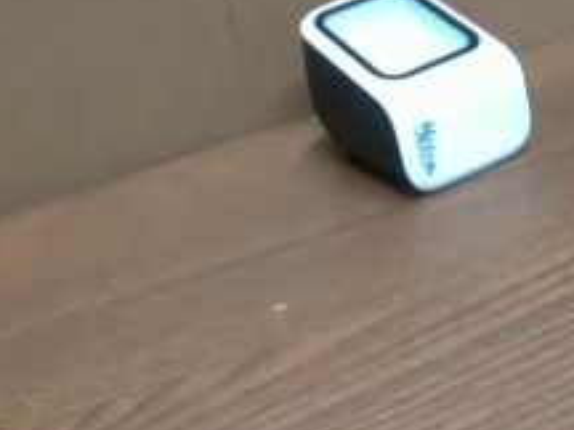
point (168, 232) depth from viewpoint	53.1 centimetres.
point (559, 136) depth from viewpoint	54.5 centimetres.
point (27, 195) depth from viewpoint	61.1 centimetres.
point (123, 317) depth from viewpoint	45.3 centimetres.
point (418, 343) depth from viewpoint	39.3 centimetres.
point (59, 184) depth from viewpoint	61.6 centimetres.
